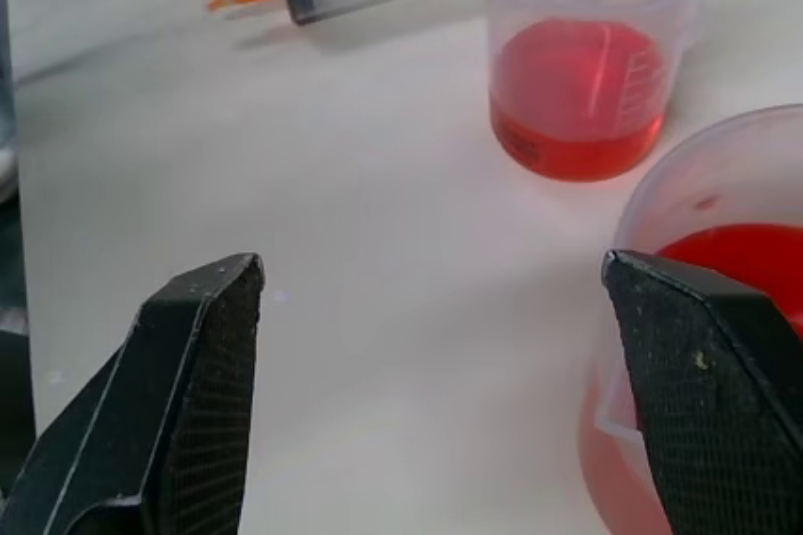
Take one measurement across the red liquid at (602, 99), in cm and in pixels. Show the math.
Actual size: about 6.0 cm
Endpoints: (491, 99), (664, 99)
Size in pixels = 664 - 491 = 173 px
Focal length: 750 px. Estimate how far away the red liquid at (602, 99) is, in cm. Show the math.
Depth = focal length * actual size / size in pixels = 750 * 6.0 / 173 = 26.0 cm
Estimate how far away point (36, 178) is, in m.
0.314
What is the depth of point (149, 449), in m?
0.061
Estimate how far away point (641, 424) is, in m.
0.094
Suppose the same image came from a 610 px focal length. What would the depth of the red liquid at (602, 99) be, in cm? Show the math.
Depth = focal length * actual size / size in pixels = 610 * 6.0 / 173 = 21.2 cm
